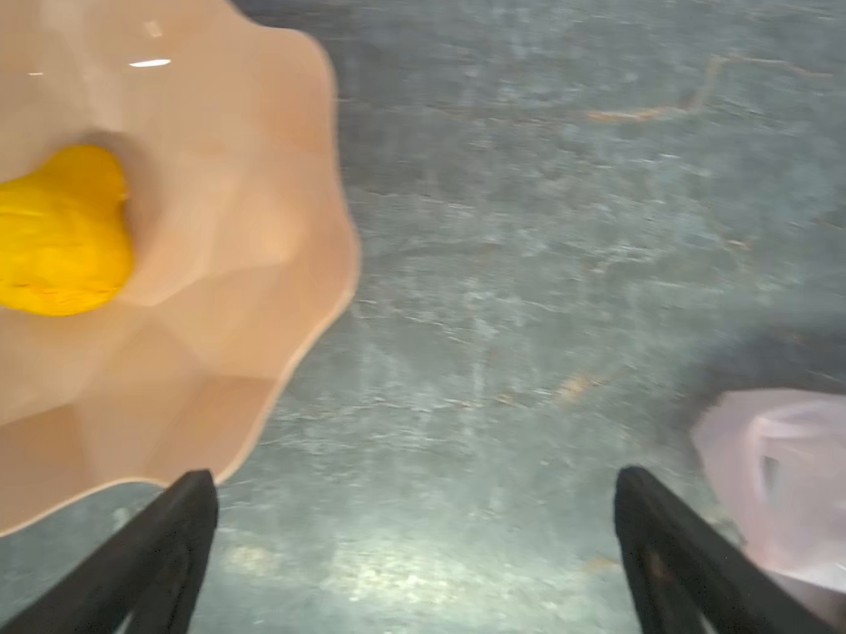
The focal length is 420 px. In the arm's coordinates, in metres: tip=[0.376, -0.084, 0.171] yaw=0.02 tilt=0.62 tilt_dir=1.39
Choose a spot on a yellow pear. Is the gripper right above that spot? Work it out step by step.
Yellow pear: pixel (45, 234)
Going straight down, the gripper lands at: (366, 387)
Offset right in the image ≈ -0.148 m
Offset up in the image ≈ 0.074 m
Image right, in the arm's axes = (cos(yaw), sin(yaw)) = (cos(0.02), sin(0.02)) = (1.000, 0.020)
Image up, in the arm's axes = (-sin(yaw), cos(yaw)) = (-0.020, 1.000)
Move = offset right · image right + offset up · image up = -0.148 · (1.000, 0.020) + 0.074 · (-0.020, 1.000) = (-0.149, 0.071) m
Goal = tip + move = (0.376, -0.084) + (-0.149, 0.071) = (0.227, -0.013) m
Distance to move = √((-0.149)² + 0.071²) = 0.165 m
Lined up (within 0.02 m)? 0.165 ≥ 0.02, so no
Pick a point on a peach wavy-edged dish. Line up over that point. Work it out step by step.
Peach wavy-edged dish: pixel (255, 344)
Going straight down, the gripper lands at: (366, 387)
Offset right in the image ≈ -0.059 m
Offset up in the image ≈ 0.025 m
Image right, in the arm's axes = (cos(yaw), sin(yaw)) = (cos(0.02), sin(0.02)) = (1.000, 0.020)
Image up, in the arm's axes = (-sin(yaw), cos(yaw)) = (-0.020, 1.000)
Move = offset right · image right + offset up · image up = -0.059 · (1.000, 0.020) + 0.025 · (-0.020, 1.000) = (-0.059, 0.024) m
Goal = tip + move = (0.376, -0.084) + (-0.059, 0.024) = (0.317, -0.060) m
Distance to move = √((-0.059)² + 0.024²) = 0.064 m
Lined up already (within 0.02 m)? 0.064 ≥ 0.02, so no
